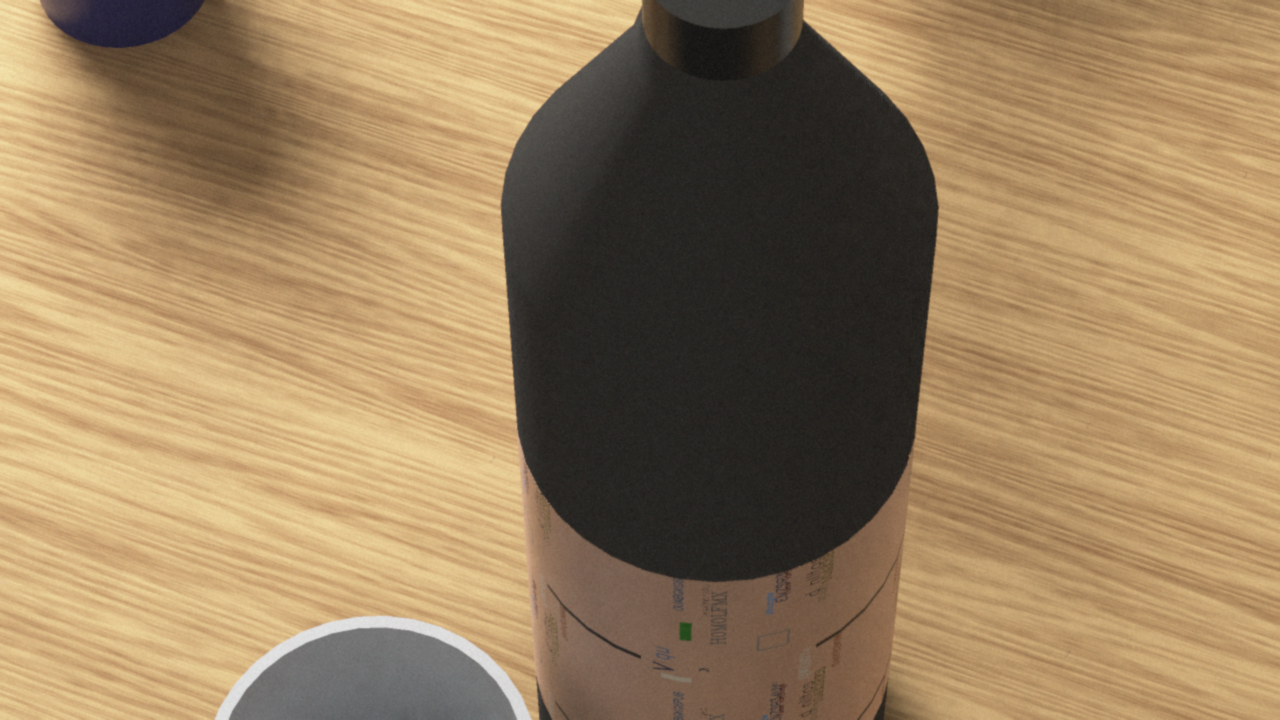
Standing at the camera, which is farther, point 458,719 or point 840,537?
point 458,719

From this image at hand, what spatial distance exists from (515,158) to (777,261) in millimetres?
68

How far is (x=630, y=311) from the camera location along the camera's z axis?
68.9 cm

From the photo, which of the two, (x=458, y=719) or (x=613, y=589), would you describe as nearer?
(x=613, y=589)

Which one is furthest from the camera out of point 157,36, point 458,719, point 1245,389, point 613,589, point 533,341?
point 157,36

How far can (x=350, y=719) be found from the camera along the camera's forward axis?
2.884 feet

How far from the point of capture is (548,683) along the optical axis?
0.855m

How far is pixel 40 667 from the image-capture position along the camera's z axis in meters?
0.924

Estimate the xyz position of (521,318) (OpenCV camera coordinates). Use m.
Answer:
(-0.024, -0.008, 0.719)

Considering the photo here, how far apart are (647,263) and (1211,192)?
35.5 cm

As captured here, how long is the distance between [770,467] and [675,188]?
0.246ft

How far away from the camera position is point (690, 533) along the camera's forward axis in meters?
0.742

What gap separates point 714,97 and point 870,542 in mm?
150

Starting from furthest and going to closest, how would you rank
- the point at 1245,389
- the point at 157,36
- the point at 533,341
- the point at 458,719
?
the point at 157,36
the point at 1245,389
the point at 458,719
the point at 533,341

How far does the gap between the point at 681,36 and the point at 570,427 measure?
0.365 ft

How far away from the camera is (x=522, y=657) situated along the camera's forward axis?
924mm

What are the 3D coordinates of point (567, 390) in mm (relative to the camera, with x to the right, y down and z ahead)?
(-15, 6, 717)

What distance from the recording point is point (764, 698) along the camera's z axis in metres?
0.810

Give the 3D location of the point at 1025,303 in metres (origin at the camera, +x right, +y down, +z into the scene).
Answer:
(0.106, -0.016, 0.980)

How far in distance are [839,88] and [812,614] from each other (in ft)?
0.485

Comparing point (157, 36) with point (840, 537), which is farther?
point (157, 36)

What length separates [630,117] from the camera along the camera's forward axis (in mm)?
673

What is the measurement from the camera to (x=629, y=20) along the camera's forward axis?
1032 mm
